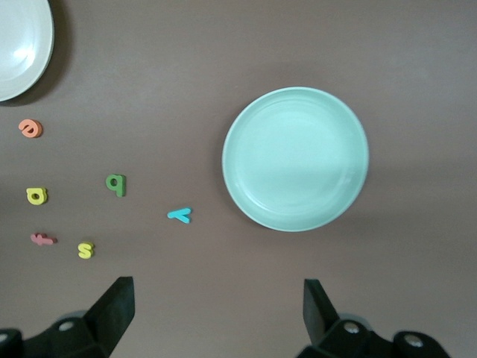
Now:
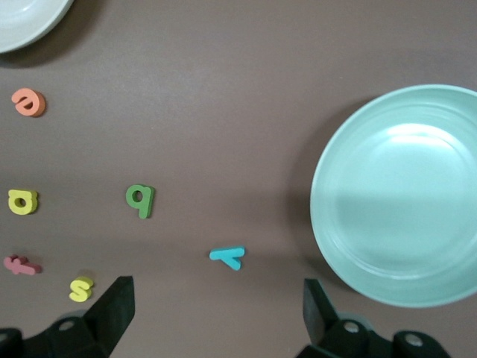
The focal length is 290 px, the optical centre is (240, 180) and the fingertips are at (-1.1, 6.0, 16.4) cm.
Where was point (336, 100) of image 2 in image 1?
[234, 102]
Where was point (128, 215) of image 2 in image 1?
[109, 195]
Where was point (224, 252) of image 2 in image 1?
[177, 212]
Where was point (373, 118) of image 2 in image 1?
[258, 112]
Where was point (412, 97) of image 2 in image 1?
[281, 96]
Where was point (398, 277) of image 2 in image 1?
[294, 214]
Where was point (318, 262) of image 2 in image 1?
[240, 211]
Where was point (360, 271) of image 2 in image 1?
[266, 214]
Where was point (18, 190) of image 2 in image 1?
[32, 188]
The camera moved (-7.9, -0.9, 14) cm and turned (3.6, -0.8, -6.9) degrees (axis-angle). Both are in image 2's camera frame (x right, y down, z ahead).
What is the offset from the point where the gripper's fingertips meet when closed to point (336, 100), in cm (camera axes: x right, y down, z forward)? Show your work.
In image 1: (234, 102)
Lens distortion: small
With the camera's turn undone = (234, 102) rotated by (-3.6, 0.8, 6.9) degrees = (246, 121)
Shift in x = 246 − 336 = -90 px
Pixels from centre = 246 − 240 = 6 px
Depth = (focal length × move right − pixels from centre × move ahead) ÷ shift = (290 × (-7.9) − 6 × 14) ÷ (-90) = (-2291 − 84) ÷ (-90) = -2375 ÷ (-90) = 26.4 cm
Right of the camera = (x − centre x) × depth ÷ focal length = (336 − 240) × 26.4 ÷ 290 = 8.7 cm
Down from the camera = (y − centre y) × depth ÷ focal length = (100 − 180) × 26.4 ÷ 290 = -7.3 cm
Offset = (right, down, depth) − fingertips = (8.7, -7.3, 26.4) − (-1.1, 6.0, 16.4) = (9.8, -13.3, 10.0) cm
Between the fingers? no
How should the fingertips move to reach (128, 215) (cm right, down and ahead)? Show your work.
In image 1: (109, 195)
Lens distortion: small
With the camera's turn undone = (109, 195) rotated by (-3.6, 0.8, 6.9) degrees = (111, 198)
Shift in x = 111 − 128 = -17 px
Pixels from centre = 111 − 240 = -129 px
Depth = (focal length × move right − pixels from centre × move ahead) ÷ shift = (290 × (-7.9) − (-129) × 14) ÷ (-17) = (-2291 − (-1806)) ÷ (-17) = -485 ÷ (-17) = 28.5 cm
Right of the camera = (x − centre x) × depth ÷ focal length = (128 − 240) × 28.5 ÷ 290 = -11.0 cm
Down from the camera = (y − centre y) × depth ÷ focal length = (215 − 180) × 28.5 ÷ 290 = 3.4 cm
Offset = (right, down, depth) − fingertips = (-11.0, 3.4, 28.5) − (-1.1, 6.0, 16.4) = (-9.9, -2.6, 12.1) cm
Between the fingers? no
